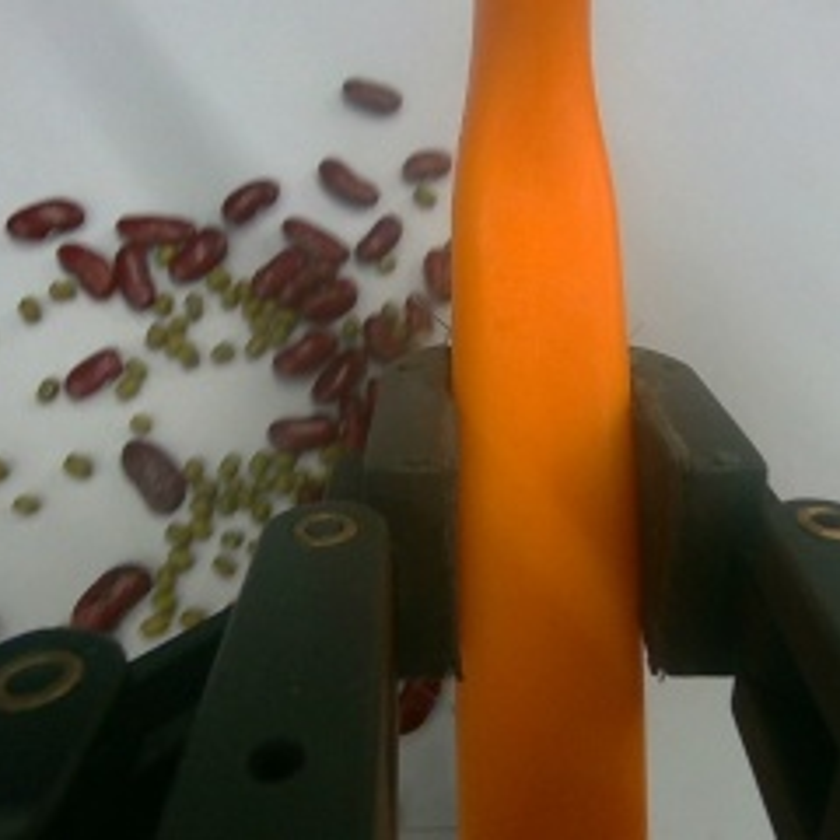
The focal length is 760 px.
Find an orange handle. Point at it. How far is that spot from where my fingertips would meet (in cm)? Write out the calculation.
Where the fingertips would meet: pixel (535, 464), depth ≈ 11.2 cm
Orange handle: pixel (551, 722), depth ≈ 7.7 cm
Forward = object depth − fingertip depth = 7.7 − 11.2 = -3.5 cm
Right of the fingertips ≈ -0.1 cm
Down from the fingertips ≈ 2.4 cm
Straight-line distance = √(forward² + right² + down²) = √((-3.5)² + (-0.1)² + 2.4²) = 4.2 cm
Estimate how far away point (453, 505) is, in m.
0.075
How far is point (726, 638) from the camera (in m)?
0.079
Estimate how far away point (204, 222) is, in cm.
18.2
